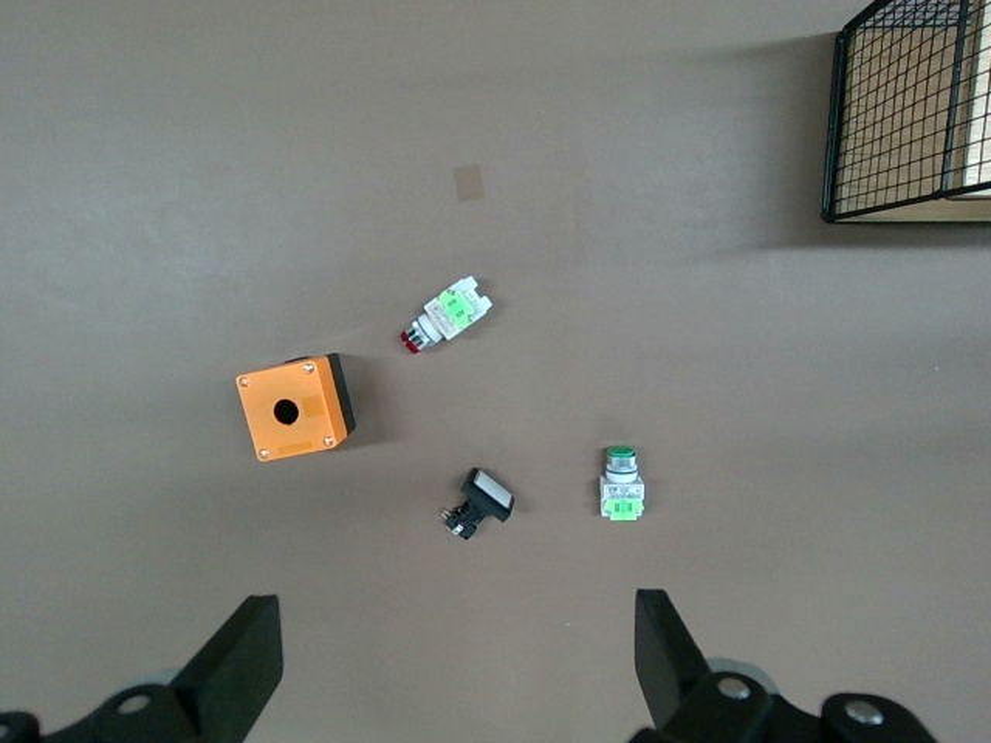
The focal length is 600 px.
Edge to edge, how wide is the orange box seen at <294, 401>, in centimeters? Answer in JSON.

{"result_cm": 9}

